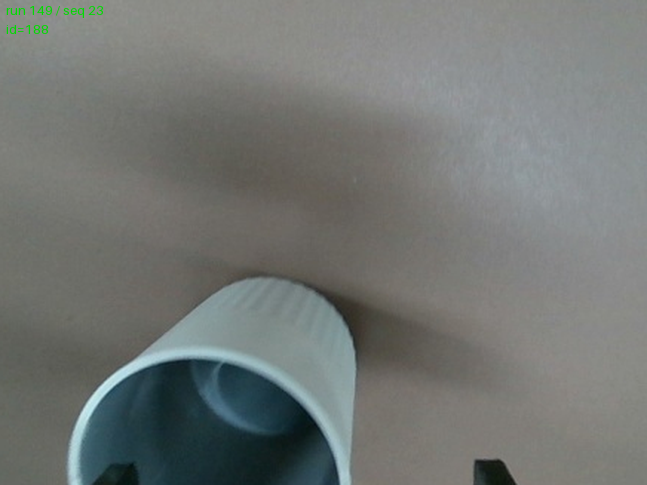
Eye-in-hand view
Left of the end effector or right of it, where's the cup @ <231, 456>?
Left.
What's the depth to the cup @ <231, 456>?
23.3 cm.
